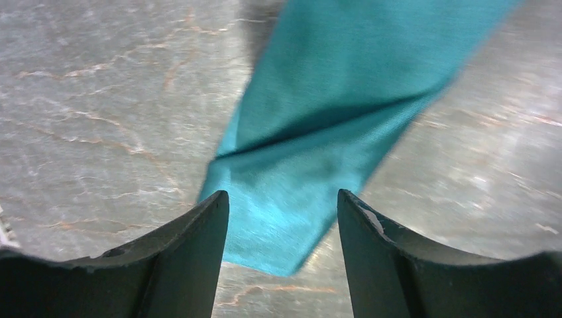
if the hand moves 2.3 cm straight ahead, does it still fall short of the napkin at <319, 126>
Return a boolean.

true

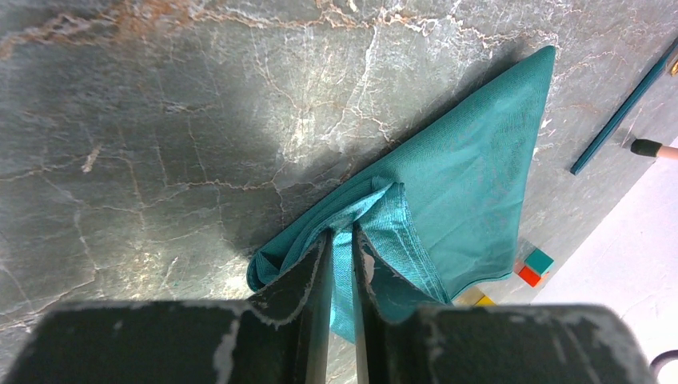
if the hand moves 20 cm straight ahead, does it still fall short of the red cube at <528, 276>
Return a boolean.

false

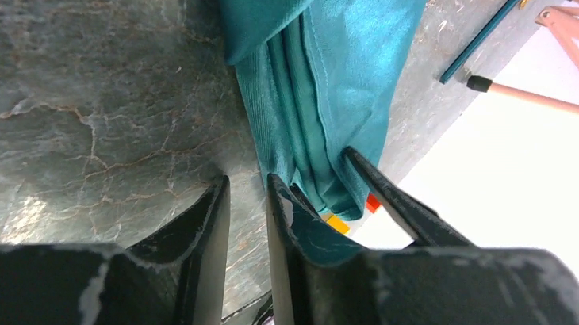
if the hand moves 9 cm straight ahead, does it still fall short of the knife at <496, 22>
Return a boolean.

true

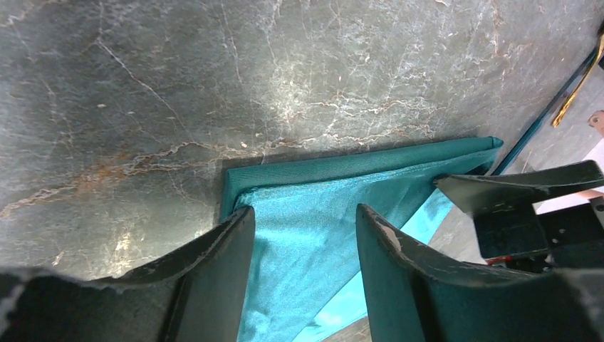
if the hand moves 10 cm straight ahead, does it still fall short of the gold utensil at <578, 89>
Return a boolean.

true

